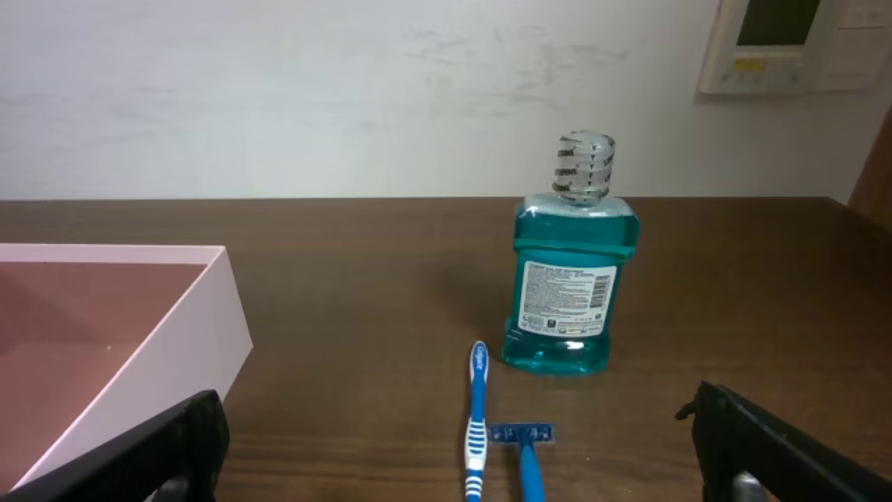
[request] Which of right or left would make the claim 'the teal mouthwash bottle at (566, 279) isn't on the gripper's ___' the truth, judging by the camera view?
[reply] left
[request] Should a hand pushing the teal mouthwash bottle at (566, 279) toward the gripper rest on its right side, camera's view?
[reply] yes
